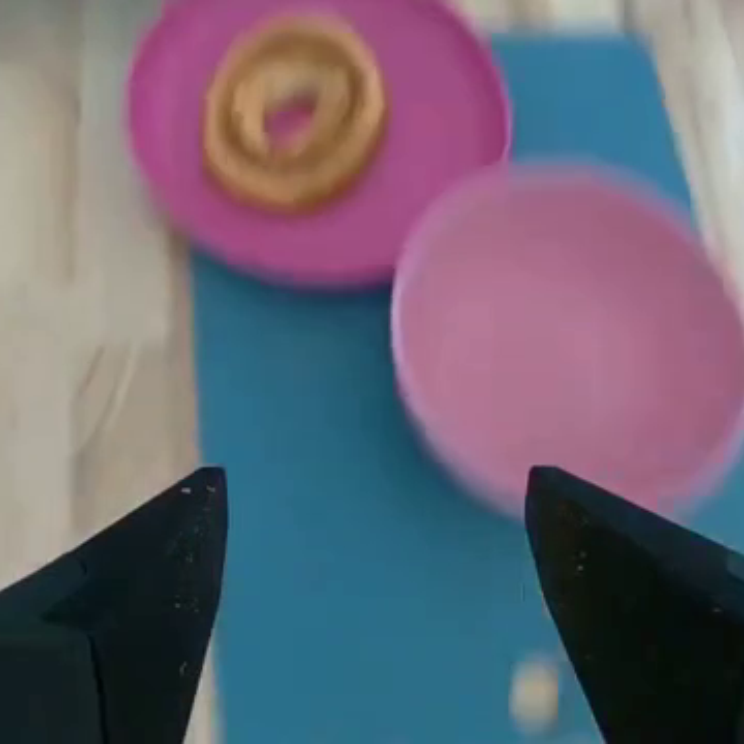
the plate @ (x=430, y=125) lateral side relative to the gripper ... right
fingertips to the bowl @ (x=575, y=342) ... 23.9 cm
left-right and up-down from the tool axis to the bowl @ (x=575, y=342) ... right 11.0 cm; down 4.1 cm
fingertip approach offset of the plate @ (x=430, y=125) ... 28.3 cm
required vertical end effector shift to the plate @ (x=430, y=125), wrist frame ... up 5.6 cm
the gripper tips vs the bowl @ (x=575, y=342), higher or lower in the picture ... lower
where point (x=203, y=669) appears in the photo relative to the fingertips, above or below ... below
